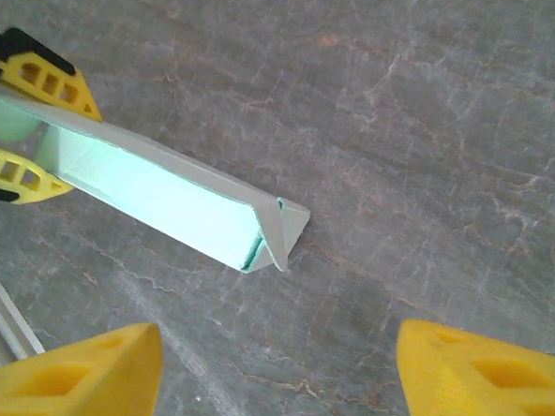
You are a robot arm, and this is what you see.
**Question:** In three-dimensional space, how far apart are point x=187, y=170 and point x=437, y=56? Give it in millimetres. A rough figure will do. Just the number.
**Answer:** 235

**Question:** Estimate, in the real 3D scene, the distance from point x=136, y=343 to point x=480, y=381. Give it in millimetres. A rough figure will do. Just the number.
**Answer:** 69

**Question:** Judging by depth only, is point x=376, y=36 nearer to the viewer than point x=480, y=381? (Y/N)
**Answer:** N.

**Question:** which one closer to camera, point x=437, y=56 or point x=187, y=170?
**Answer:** point x=187, y=170

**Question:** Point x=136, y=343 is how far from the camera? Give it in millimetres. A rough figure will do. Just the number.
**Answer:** 82

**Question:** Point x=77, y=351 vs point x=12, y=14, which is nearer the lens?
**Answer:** point x=77, y=351

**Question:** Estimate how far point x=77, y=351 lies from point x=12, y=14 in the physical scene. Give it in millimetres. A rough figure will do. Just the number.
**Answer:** 479

